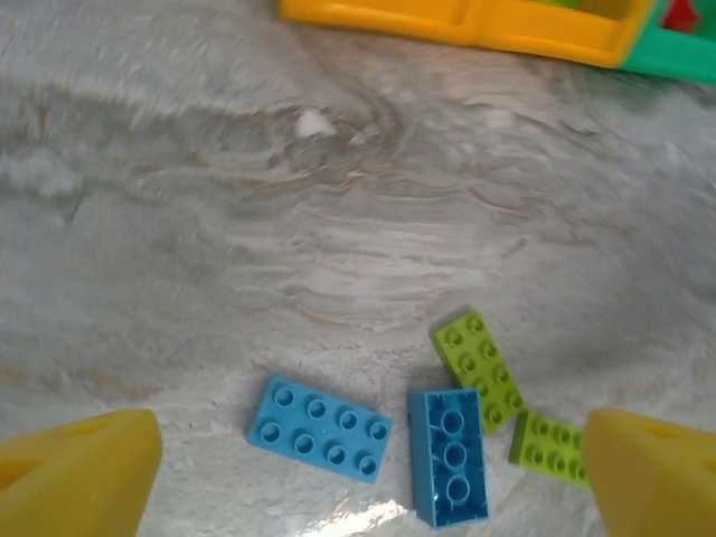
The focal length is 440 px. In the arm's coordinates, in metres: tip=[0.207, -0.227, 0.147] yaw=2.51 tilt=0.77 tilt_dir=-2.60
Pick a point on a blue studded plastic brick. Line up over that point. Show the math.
Blue studded plastic brick: pixel (302, 424)
Going straight down, the gripper lands at: (278, 406)
Offset right in the picture ≈ 0.012 m
Offset up in the picture ≈ -0.008 m
Picture right, in the arm's axes = (cos(yaw), sin(yaw)) = (cos(2.51), sin(2.51)) = (-0.807, 0.590)
Picture up, in the arm's axes = (-sin(yaw), cos(yaw)) = (-0.590, -0.807)
Move = offset right * picture right + offset up * picture up = 0.012 * (-0.807, 0.590) + (-0.008) * (-0.590, -0.807) = (-0.005, 0.014) m
New position = tip + move = (0.207, -0.227) + (-0.005, 0.014) = (0.202, -0.213) m
Length of the move = sqrt((-0.005)^2 + 0.014^2) = 0.015 m
Lined up already (within 0.02 m)? 0.015 < 0.02, so yes
